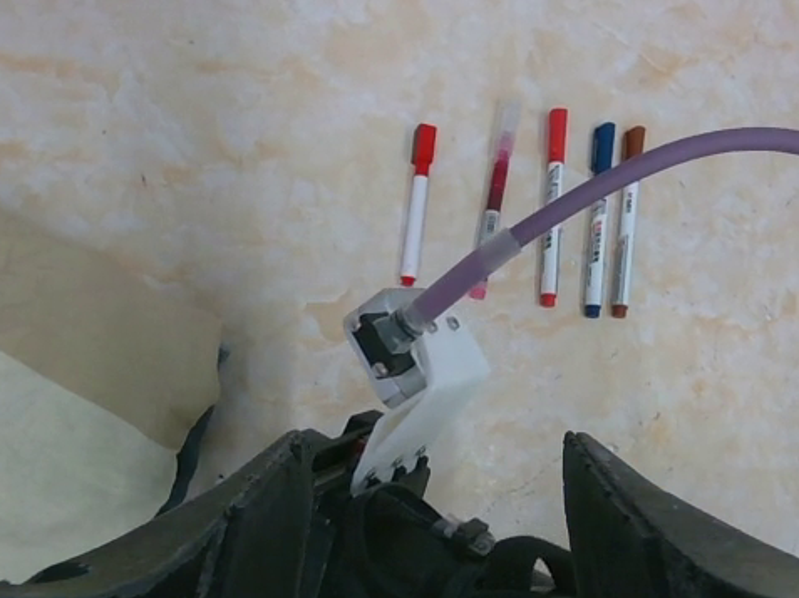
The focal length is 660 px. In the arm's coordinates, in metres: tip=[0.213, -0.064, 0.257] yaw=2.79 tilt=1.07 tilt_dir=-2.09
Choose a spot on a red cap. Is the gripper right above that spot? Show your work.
Red cap: at (558, 114)
Spot straight below the gripper: (370, 462)
Gap right in the image: about 0.150 m
Gap up in the image: about 0.241 m
Image right, in the arm's axes = (cos(yaw), sin(yaw)) = (cos(2.79), sin(2.79)) = (-0.939, 0.344)
Image up, in the arm's axes = (-sin(yaw), cos(yaw)) = (-0.344, -0.939)
Move = gap right * image right + gap up * image up = 0.150 * (-0.939, 0.344) + 0.241 * (-0.344, -0.939) = (-0.224, -0.175) m
New position = tip + move = (0.213, -0.064) + (-0.224, -0.175) = (-0.011, -0.239) m
Length of the move = sqrt((-0.224)^2 + (-0.175)^2) = 0.284 m
Lined up (within 0.02 m)? 0.284 >= 0.02, so no
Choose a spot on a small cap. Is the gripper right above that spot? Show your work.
Small cap: at (603, 138)
Spot straight below the gripper: (370, 462)
Gap right in the image: about 0.186 m
Gap up in the image: about 0.231 m
Image right, in the arm's axes = (cos(yaw), sin(yaw)) = (cos(2.79), sin(2.79)) = (-0.939, 0.344)
Image up, in the arm's axes = (-sin(yaw), cos(yaw)) = (-0.344, -0.939)
Move = gap right * image right + gap up * image up = 0.186 * (-0.939, 0.344) + 0.231 * (-0.344, -0.939) = (-0.254, -0.153) m
New position = tip + move = (0.213, -0.064) + (-0.254, -0.153) = (-0.041, -0.217) m
Length of the move = sqrt((-0.254)^2 + (-0.153)^2) = 0.297 m
Lined up (within 0.02 m)? 0.297 >= 0.02, so no
